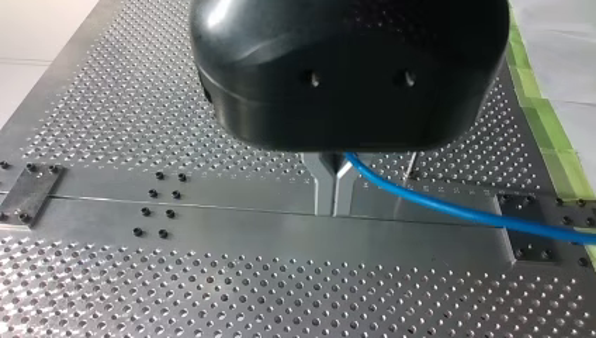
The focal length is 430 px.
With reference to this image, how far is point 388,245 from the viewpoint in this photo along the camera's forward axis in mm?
514

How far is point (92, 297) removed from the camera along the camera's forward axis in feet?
1.512

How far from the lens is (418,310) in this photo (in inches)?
18.15

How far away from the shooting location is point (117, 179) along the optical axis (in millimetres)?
570

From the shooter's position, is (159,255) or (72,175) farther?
(72,175)

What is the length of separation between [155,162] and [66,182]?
0.371 ft

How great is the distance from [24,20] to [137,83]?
334 millimetres

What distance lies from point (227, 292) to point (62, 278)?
184mm

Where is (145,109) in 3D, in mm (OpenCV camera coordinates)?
(-244, -113, 665)

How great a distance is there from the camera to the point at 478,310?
0.462 meters

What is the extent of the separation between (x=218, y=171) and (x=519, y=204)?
39.9 cm

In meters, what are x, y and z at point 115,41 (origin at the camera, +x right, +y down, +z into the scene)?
(-0.342, -0.257, 0.784)

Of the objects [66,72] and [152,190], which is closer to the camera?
[152,190]

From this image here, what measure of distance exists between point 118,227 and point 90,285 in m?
0.077

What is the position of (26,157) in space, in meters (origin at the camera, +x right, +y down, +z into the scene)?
(-0.383, -0.035, 0.592)

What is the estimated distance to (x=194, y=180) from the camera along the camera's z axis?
1.877 ft

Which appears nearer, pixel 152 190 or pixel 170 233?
pixel 170 233

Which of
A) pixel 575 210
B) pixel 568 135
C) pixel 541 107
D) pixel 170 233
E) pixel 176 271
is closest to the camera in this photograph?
pixel 176 271

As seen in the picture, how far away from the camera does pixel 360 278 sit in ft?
1.589

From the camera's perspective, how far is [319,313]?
456 millimetres

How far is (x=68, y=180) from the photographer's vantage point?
56.6 cm

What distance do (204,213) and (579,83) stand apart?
2.210 ft

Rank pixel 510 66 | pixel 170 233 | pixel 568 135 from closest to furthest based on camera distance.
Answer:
1. pixel 170 233
2. pixel 568 135
3. pixel 510 66
